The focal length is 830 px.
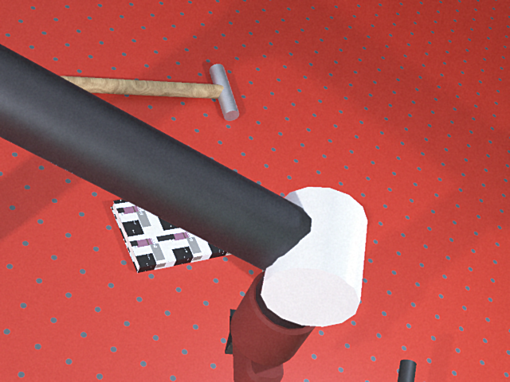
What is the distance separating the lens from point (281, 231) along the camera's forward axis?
655 mm

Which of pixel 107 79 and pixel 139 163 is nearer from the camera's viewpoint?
pixel 139 163

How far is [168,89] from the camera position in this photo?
138.4 centimetres

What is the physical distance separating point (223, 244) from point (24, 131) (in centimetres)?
17.6

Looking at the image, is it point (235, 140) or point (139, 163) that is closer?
point (139, 163)

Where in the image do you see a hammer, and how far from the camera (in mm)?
[167, 89], 1383 mm

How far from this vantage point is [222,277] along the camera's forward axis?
1216mm

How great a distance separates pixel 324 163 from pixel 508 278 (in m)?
0.375

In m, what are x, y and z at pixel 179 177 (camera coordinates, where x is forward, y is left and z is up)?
(0.627, 0.057, 0.011)

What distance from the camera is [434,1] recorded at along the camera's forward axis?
1897 millimetres

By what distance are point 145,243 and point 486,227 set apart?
651 millimetres

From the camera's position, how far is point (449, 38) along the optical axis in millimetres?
1826

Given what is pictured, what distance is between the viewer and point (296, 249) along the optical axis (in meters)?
0.656

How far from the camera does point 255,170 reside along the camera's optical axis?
4.499ft

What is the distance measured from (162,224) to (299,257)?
59.3 centimetres

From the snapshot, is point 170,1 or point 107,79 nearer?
point 107,79

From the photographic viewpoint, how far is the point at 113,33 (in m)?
1.453

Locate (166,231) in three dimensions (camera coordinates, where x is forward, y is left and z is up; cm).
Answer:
(121.0, 13.0, -6.0)
